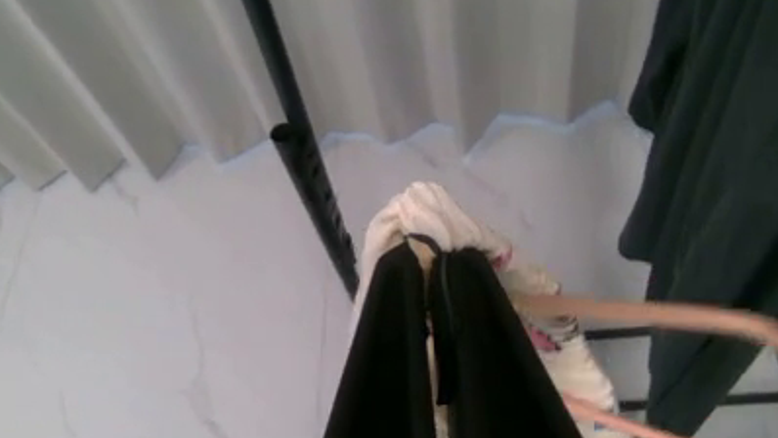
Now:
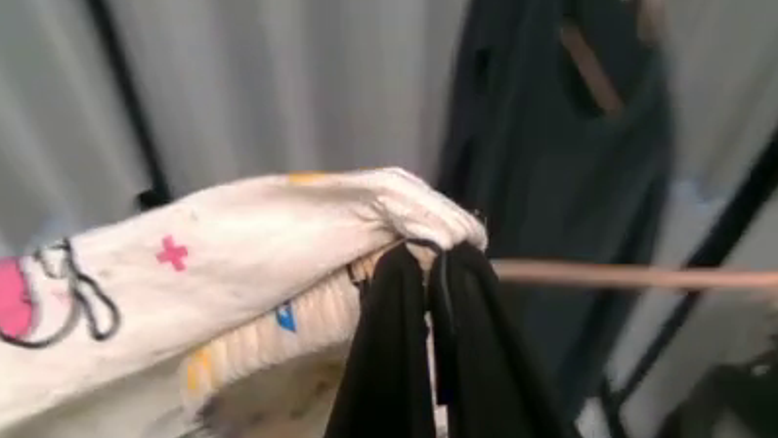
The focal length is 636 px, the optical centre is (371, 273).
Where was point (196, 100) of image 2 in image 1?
[329, 15]
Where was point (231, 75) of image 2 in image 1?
out of view
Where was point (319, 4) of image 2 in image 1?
out of view
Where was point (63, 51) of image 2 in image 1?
out of view
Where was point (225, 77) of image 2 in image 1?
out of view
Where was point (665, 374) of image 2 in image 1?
out of view
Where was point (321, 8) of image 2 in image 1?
out of view
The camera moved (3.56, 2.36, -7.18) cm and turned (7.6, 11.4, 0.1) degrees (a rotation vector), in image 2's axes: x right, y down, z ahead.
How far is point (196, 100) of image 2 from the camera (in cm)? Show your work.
Match in image 1: (329, 15)
Lens distortion: small
Without the rotation = (329, 15) rotated by (-7.6, -11.4, -0.1) degrees = (203, 102)
Disparity in x = 203 - 196 = 7 px, too small to triangulate
Depth: about 135.7 cm
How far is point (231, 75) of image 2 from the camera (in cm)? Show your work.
Match in image 1: out of view, so can't triangulate
Depth: about 130.1 cm
